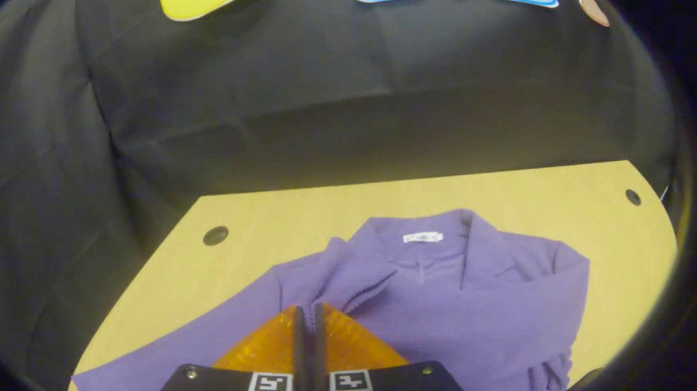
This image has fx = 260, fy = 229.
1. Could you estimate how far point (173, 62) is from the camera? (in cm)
37.6 centimeters
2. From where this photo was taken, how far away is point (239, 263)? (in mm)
356 millimeters
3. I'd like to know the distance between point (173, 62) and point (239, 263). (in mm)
489 millimeters
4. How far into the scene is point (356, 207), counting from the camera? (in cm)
43.5 centimeters
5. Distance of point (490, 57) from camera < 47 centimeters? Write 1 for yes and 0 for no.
1
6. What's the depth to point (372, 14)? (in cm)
30.2 centimeters
